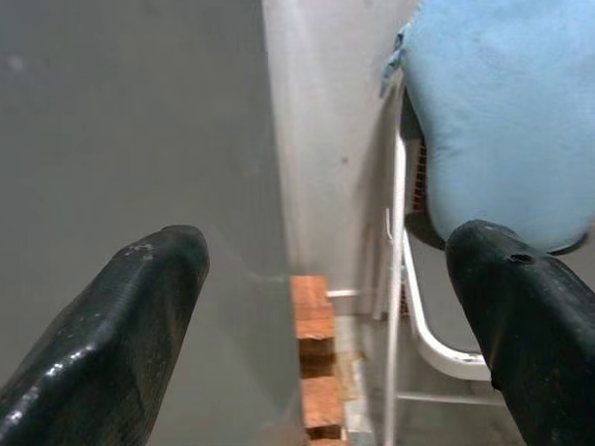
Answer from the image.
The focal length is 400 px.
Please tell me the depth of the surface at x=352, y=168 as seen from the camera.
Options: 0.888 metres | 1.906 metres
0.888 metres

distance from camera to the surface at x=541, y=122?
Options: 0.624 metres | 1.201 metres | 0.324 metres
0.624 metres

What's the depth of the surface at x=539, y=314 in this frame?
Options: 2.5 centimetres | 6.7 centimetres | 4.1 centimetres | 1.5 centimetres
6.7 centimetres

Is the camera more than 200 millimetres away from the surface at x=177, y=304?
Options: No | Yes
No

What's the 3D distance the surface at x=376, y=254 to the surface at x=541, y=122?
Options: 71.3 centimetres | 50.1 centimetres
50.1 centimetres

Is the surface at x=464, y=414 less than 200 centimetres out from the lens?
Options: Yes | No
Yes

